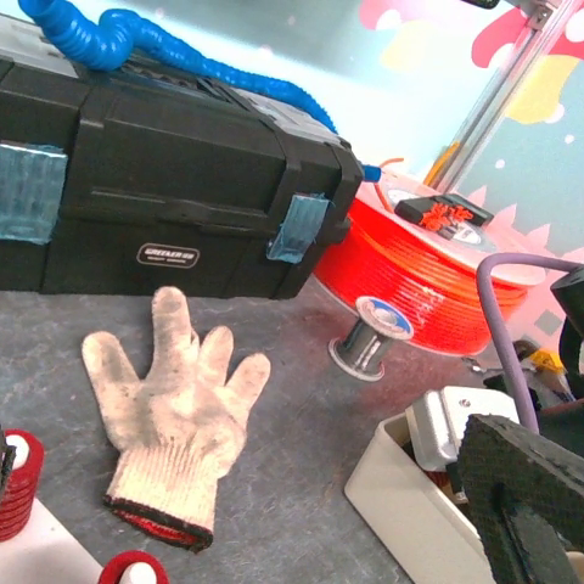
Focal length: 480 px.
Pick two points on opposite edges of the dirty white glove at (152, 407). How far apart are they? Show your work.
Physical span ≈ 12.1 cm
Edges: (91, 386), (245, 440)
Span in the image = √((245 − 91)² + (440 − 386)²) = 163 px
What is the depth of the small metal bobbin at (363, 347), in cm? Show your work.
Physical span ≈ 8.3 cm
Edges: (347, 373), (391, 307)
Span in the image = √((391 − 347)² + (373 − 307)²) = 79 px
Depth = focal length × physical span ÷ span in the image = 480 × 8.3 ÷ 79 = 50.4 cm
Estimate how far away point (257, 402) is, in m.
0.41
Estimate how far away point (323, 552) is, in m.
0.31
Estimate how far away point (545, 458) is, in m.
0.07
